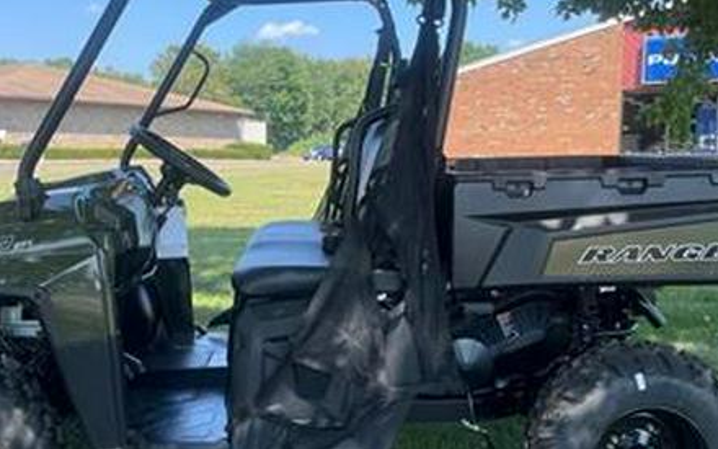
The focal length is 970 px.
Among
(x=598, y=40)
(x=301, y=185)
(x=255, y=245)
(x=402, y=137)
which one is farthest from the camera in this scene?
(x=598, y=40)

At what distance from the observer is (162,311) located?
364 cm

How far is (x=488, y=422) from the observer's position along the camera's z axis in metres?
3.67

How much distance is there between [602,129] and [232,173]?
33.2 ft

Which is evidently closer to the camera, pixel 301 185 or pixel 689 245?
pixel 689 245

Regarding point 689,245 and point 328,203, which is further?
point 328,203

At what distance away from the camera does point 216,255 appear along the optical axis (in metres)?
8.62

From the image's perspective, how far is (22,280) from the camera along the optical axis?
8.80 feet

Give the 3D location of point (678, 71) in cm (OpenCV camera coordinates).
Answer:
(182, -88, 571)

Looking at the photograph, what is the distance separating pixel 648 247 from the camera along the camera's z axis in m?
2.79

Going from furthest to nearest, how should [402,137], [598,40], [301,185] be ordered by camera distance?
1. [598,40]
2. [301,185]
3. [402,137]

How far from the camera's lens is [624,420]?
117 inches

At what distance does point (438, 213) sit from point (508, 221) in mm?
231

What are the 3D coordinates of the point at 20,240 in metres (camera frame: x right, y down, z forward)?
(-0.97, 0.05, 2.74)

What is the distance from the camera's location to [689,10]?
520cm

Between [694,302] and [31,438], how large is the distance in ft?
16.1

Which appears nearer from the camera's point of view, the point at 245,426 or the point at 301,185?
the point at 245,426

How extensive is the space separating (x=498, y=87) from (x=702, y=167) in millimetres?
23471

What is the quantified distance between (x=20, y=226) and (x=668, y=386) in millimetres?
1939

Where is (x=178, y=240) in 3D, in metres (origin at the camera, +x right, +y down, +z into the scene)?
(-0.71, 0.06, 3.77)

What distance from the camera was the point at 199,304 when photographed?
6253 millimetres

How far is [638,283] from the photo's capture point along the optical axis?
283 centimetres

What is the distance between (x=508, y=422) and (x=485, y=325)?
97 cm
